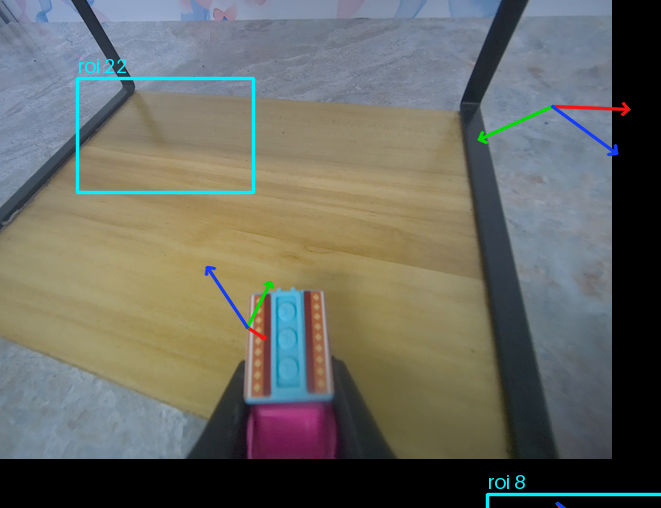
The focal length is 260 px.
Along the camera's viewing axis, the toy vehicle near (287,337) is 7.5 cm out.
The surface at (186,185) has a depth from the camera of 16.2 cm.
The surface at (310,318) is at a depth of 7.8 cm.
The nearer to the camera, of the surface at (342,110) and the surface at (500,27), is the surface at (500,27).
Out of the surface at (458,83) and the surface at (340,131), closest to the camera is the surface at (340,131).
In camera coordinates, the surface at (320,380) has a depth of 7.1 cm.
